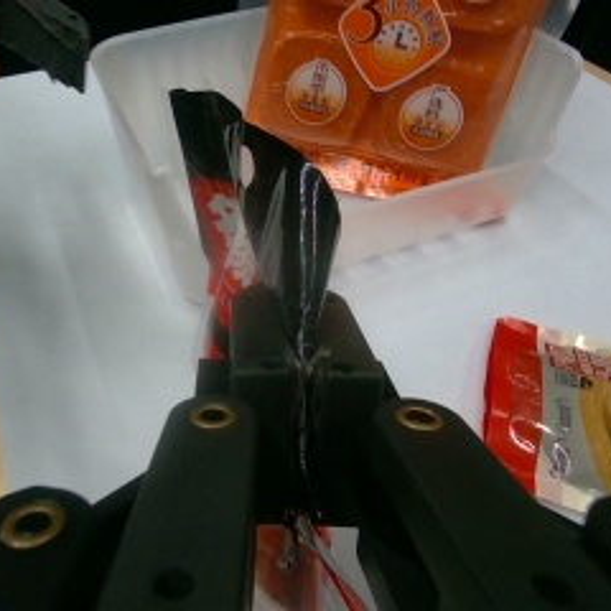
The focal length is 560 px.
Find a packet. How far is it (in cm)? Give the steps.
Pixel: (385, 77)
Opposite edges: (250, 99), (507, 99)
Size in pixels = 507 - 250 = 257 px
Physical size ~ 14.8 cm
Distance from the camera = focal length * physical size / size in pixels = 560 * 14.8 / 257 = 32.2 cm
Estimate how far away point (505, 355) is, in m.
0.26
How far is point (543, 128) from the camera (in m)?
0.30
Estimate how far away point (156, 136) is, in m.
0.36
